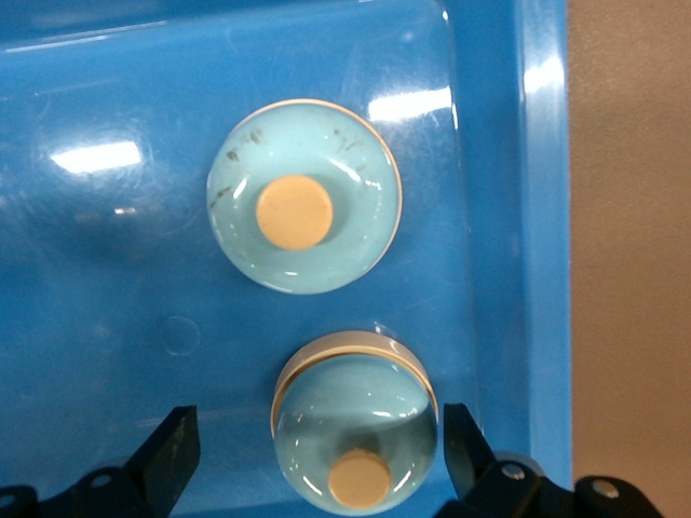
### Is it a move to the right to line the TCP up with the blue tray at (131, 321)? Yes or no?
no

